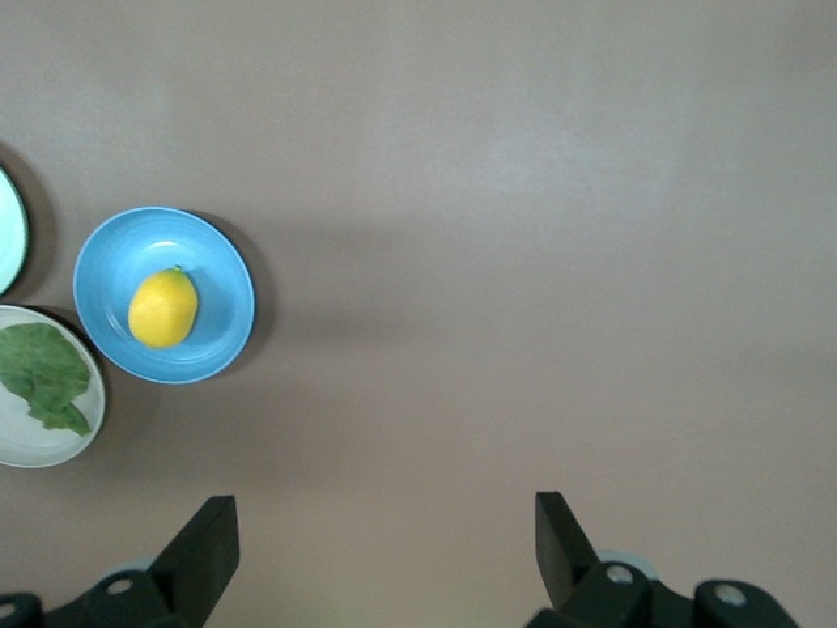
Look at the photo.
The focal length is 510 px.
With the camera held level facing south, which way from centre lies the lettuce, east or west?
east
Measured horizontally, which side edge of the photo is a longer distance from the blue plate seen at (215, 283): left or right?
right
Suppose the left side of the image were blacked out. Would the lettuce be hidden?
yes
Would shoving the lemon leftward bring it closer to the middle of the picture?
no
